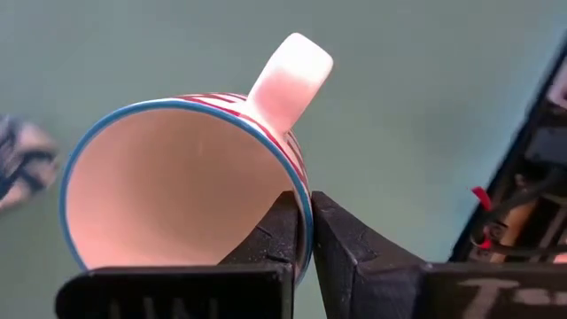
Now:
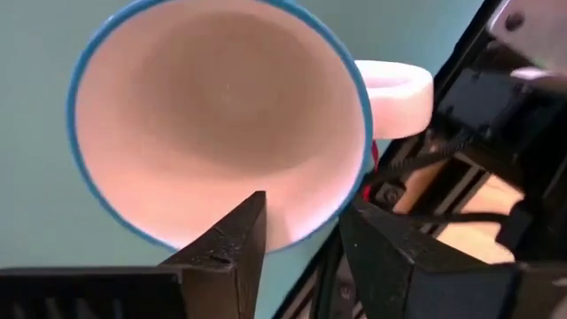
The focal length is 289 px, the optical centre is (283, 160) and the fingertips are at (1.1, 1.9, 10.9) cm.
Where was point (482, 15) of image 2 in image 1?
[544, 91]
